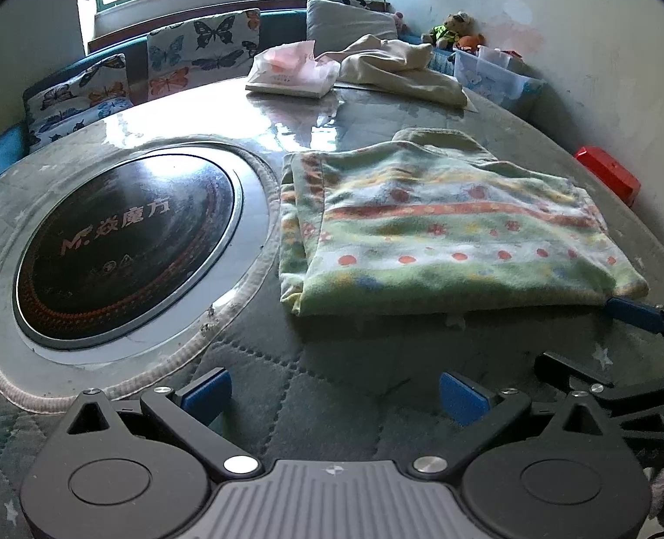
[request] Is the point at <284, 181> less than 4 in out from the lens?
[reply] no
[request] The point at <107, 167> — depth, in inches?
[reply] 11.7 in from the camera.
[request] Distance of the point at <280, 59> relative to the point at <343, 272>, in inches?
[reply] Straight line: 15.1 in.
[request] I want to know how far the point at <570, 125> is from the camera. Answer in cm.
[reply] Around 114.0 cm.
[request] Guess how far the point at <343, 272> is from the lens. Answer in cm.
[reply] 16.7 cm from the camera.
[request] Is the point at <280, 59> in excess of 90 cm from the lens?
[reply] no
